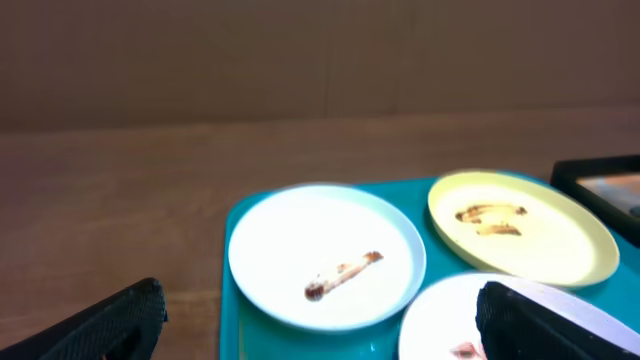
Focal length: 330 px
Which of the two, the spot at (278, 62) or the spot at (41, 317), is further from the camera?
the spot at (278, 62)

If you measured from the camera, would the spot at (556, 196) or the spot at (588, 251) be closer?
the spot at (588, 251)

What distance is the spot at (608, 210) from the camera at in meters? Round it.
0.36 m

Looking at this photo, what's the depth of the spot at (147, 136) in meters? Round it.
0.54 m

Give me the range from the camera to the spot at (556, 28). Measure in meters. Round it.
0.62 m

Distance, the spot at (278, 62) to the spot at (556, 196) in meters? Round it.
0.45 m

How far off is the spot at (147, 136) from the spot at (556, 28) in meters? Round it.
0.78 m

